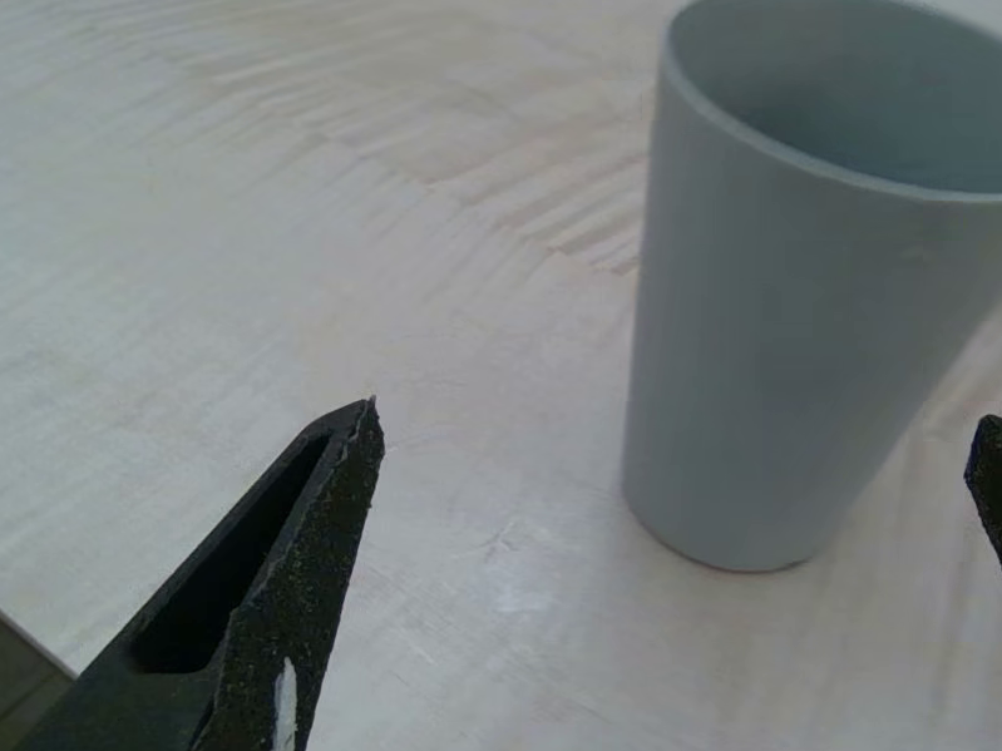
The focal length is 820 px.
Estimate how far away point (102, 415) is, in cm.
22.3
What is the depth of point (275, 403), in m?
0.232
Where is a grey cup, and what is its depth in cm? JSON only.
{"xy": [828, 290], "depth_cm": 13.8}
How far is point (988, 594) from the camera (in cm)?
21.1
